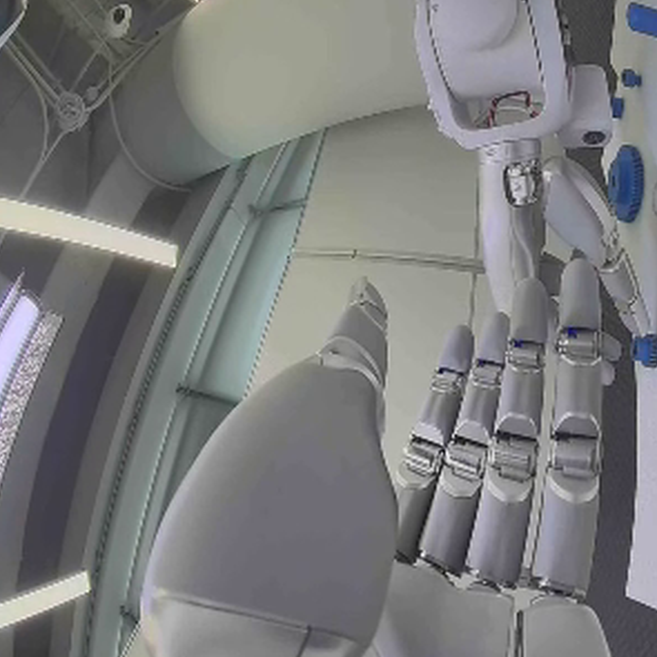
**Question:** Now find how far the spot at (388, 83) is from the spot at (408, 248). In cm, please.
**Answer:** Roughly 61.4cm

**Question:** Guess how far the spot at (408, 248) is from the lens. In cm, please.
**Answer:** Roughly 128.7cm

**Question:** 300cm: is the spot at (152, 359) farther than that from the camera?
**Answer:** No

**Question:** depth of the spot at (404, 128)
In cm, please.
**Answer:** Roughly 153.1cm

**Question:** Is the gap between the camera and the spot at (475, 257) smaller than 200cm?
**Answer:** Yes

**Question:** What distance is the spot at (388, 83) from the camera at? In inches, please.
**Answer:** Roughly 47.4in

